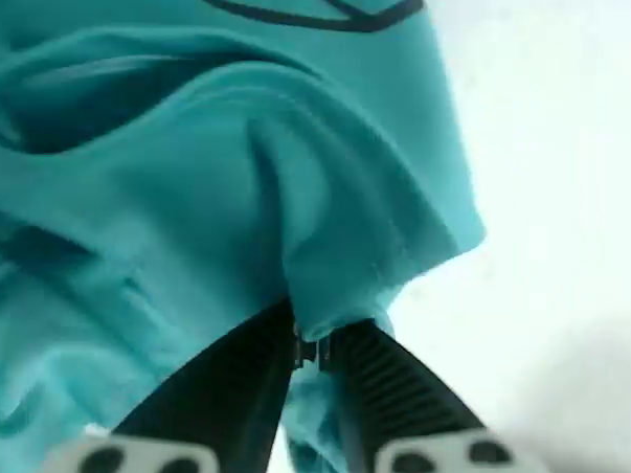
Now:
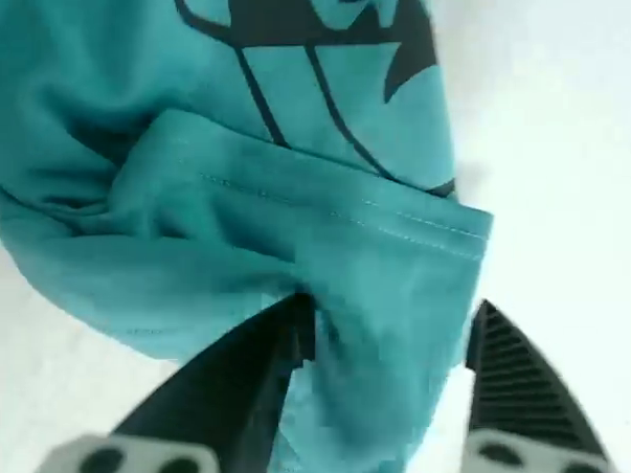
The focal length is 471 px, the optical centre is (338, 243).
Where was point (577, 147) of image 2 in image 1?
out of view
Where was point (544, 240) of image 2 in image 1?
[563, 65]
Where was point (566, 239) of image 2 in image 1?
[592, 59]
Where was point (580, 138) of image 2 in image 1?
out of view
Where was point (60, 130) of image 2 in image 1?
out of view
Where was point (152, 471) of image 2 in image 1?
on the gripper
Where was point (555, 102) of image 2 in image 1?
out of view
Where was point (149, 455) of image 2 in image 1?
on the gripper
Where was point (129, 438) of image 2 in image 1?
on the gripper
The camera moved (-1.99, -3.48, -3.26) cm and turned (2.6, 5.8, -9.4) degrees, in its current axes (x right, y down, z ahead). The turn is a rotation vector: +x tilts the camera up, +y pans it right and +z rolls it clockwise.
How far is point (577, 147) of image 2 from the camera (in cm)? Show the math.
Same point in image 1: out of view, so can't triangulate
Depth by eye ≈ 17.1 cm
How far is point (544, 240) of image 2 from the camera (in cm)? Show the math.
Same point in image 1: (563, 65)
Lens distortion: small
Without the rotation = (563, 65) rotated by (-2.6, -5.8, 9.4) degrees = (527, 129)
Parallax in y = 129 − 240 = -111 px
Pixels from centre = 129 − 243 = -114 px
Depth = (focal length × move down − pixels from centre × move ahead) / parallax = (471 × (-3.48) − (-114) × (-3.26)) / (-111) = (-1639.08 − 371.64) / (-111) = -2010.72 / (-111) = 18.1 cm
